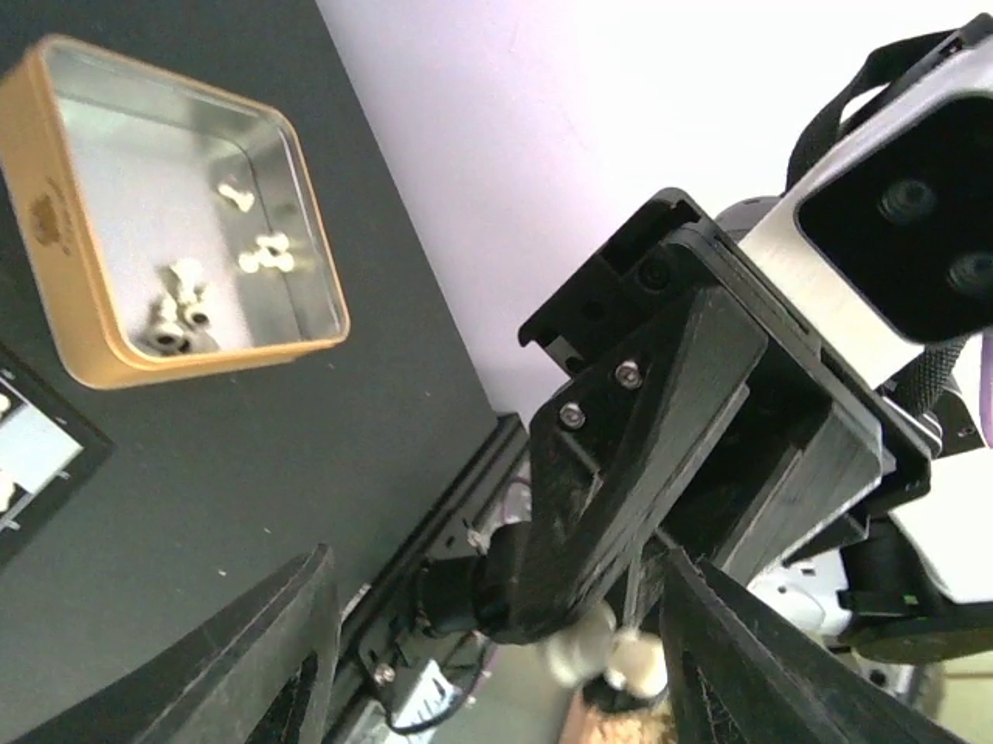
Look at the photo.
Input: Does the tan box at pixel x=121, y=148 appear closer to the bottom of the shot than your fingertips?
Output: No.
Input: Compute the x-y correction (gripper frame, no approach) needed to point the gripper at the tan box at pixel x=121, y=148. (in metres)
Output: Left 0.252 m, then up 0.036 m.
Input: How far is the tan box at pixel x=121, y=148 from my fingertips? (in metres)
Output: 0.427 m.
